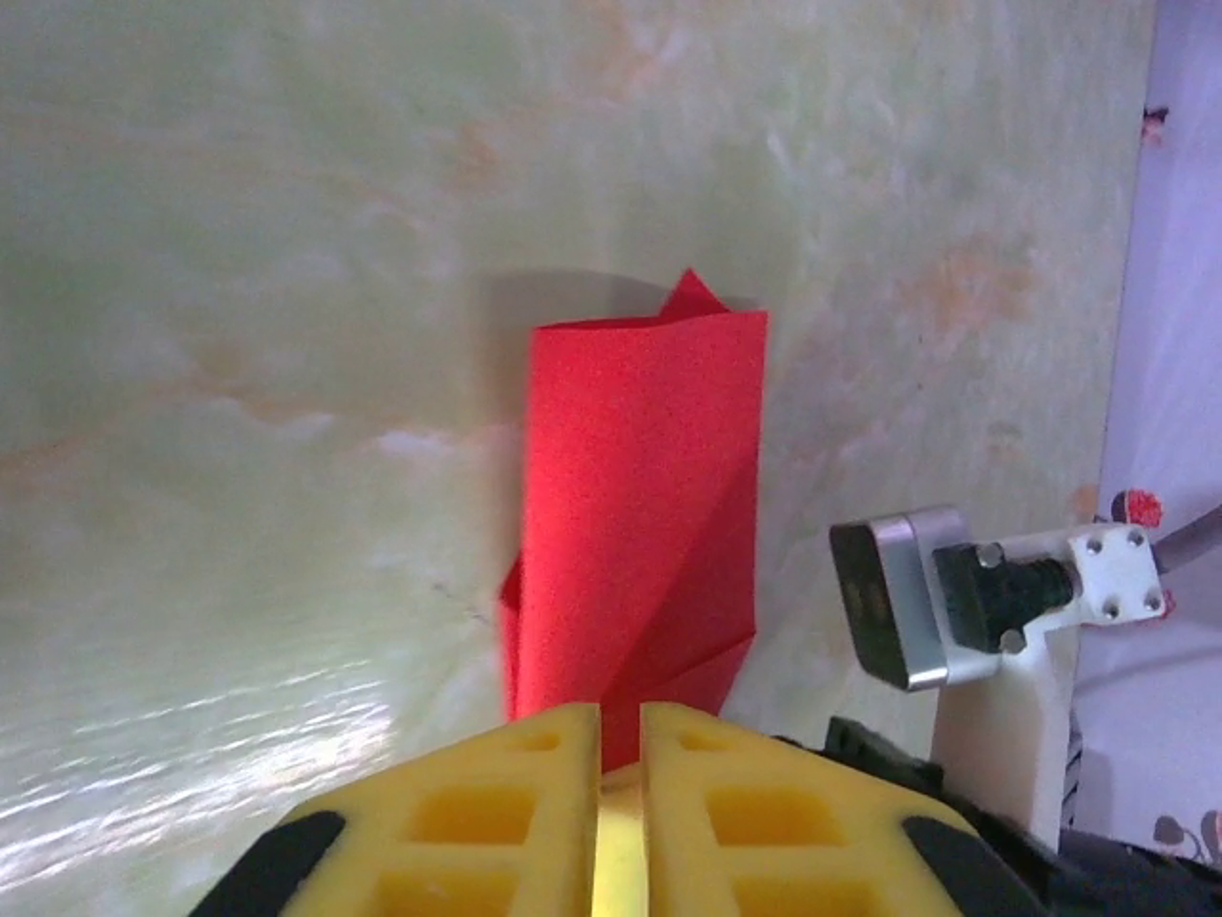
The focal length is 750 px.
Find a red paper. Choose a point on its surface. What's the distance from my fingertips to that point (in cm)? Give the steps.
Where the fingertips would meet: pixel (619, 692), depth ≈ 9.5 cm
Red paper: pixel (631, 587), depth ≈ 19.1 cm
Ahead = object depth − fingertip depth = 19.1 − 9.5 = 9.6 cm
Right of the fingertips ≈ 0.4 cm
Down from the fingertips ≈ 0.3 cm
Distance = √(ahead² + right² + down²) = √(9.6² + 0.4² + 0.3²) = 9.6 cm
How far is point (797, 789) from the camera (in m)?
0.070
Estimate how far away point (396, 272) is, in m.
0.140
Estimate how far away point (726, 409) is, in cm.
20.6
